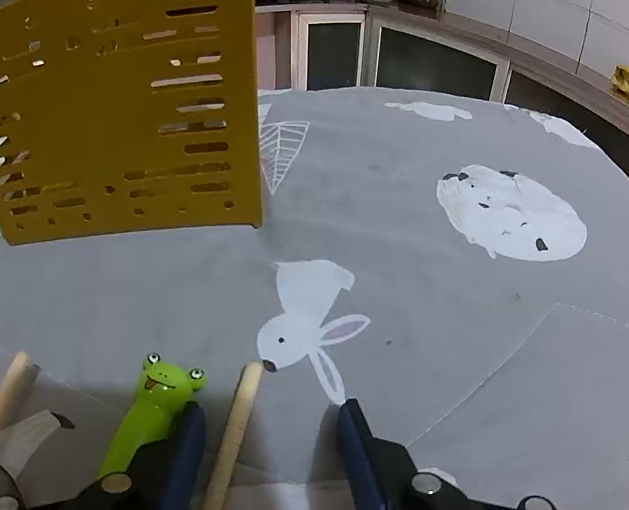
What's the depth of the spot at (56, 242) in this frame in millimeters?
175
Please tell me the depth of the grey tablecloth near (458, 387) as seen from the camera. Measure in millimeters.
129
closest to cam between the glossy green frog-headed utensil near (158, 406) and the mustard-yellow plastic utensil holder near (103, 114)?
glossy green frog-headed utensil
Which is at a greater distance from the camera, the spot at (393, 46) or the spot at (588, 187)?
spot at (393, 46)
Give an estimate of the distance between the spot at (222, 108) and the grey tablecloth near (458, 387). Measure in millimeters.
143
